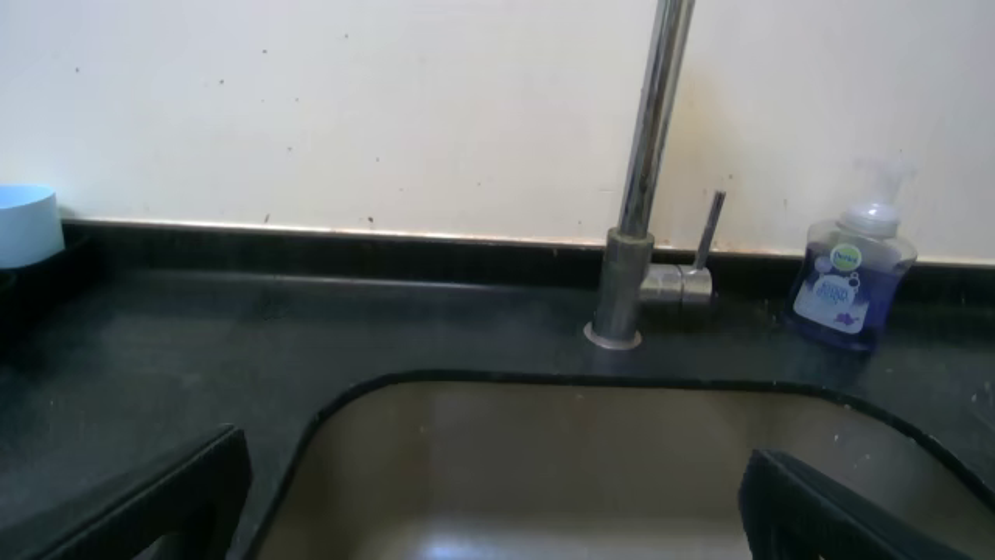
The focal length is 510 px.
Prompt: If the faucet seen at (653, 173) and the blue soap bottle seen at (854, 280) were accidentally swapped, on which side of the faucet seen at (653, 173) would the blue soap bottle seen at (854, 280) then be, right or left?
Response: Left.

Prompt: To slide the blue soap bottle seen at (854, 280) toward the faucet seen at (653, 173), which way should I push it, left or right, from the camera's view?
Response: Left.

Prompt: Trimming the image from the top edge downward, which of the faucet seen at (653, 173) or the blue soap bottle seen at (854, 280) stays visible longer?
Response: The blue soap bottle.

